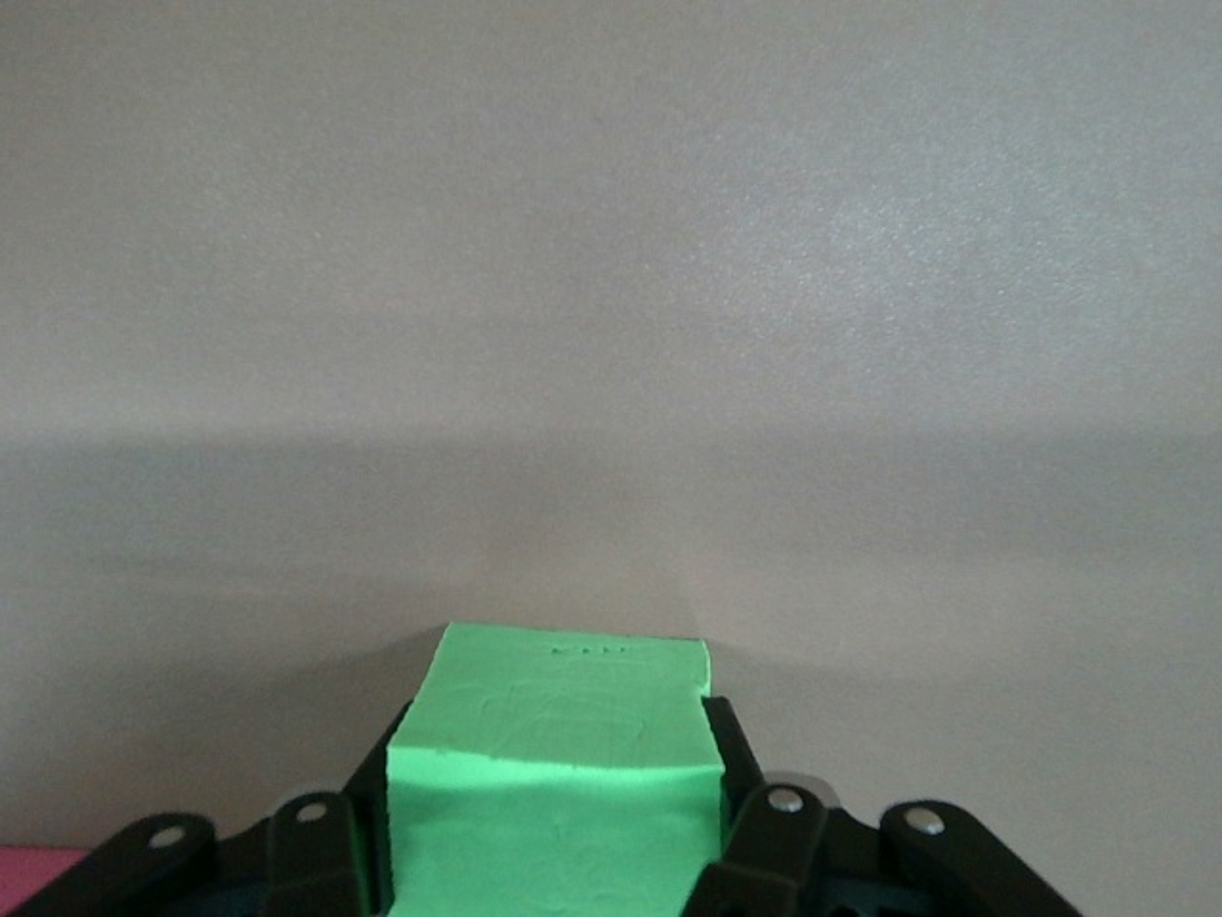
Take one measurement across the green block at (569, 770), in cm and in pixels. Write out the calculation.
True size ≈ 5.4 cm
Edge pixels: (388, 770), (720, 770)
Size in the image = 720 - 388 = 332 px
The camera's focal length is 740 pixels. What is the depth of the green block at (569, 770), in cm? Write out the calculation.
Depth = focal length · true size / size in the image = 740 · 5.4 / 332 = 12.0 cm
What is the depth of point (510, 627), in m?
0.177
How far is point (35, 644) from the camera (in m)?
0.175
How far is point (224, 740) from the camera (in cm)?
17.9
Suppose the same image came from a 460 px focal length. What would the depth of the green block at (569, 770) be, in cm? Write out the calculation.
Depth = focal length · true size / size in the image = 460 · 5.4 / 332 = 7.5 cm
